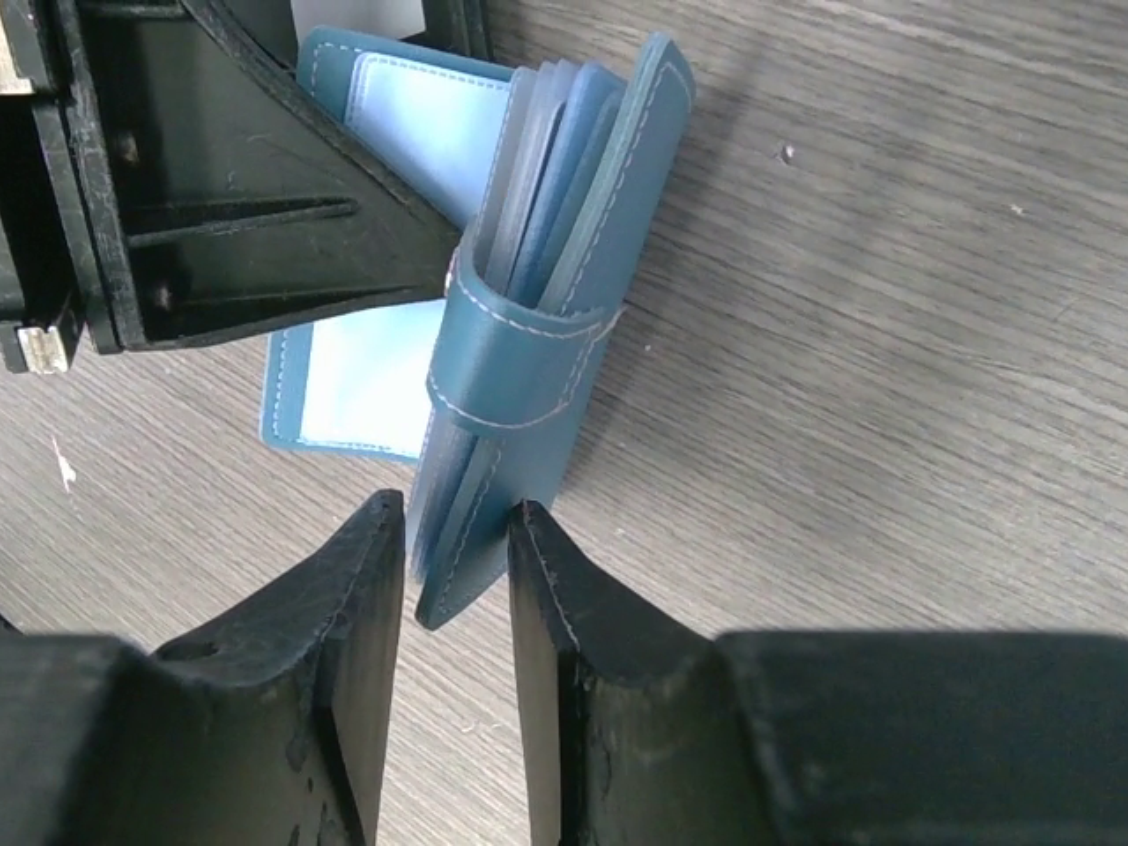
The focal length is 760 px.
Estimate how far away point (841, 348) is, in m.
0.17
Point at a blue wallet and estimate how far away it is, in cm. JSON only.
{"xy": [441, 383], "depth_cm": 12.2}
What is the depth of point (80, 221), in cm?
13.5
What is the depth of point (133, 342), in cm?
15.0
